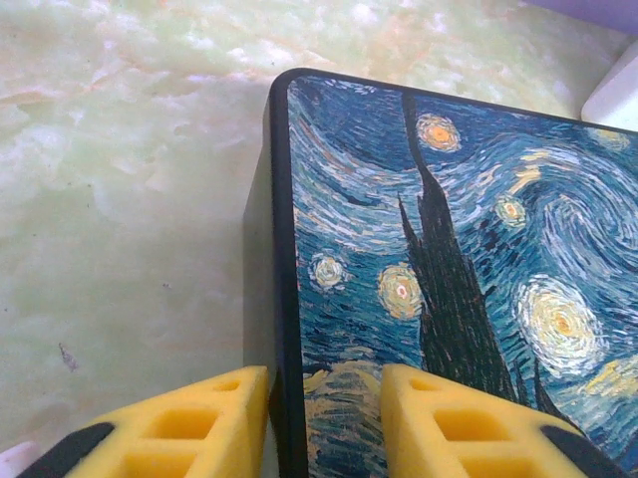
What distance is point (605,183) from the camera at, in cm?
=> 15.9
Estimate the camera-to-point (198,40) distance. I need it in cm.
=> 23.8
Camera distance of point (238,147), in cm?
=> 21.3
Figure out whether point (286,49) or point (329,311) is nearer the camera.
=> point (329,311)
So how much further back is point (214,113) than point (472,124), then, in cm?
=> 6.7
